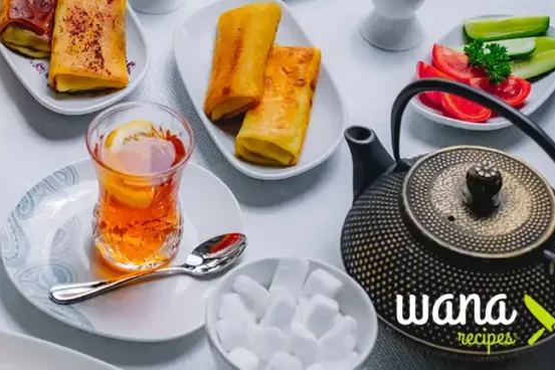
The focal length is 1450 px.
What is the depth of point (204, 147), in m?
0.966
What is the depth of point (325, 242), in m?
0.901
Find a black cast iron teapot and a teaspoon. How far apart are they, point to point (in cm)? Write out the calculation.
Black cast iron teapot: at (467, 239), depth ~ 78.8 cm
Teaspoon: at (192, 265), depth ~ 86.3 cm
Offset across the image ~ 14.5 cm
Depth offset = 86.3 - 78.8 = 7.5 cm
Straight-line distance = sqrt(offset across the image**2 + depth offset**2) = sqrt(14.5**2 + 7.5**2) = 16.3 cm
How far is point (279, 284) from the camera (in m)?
0.806
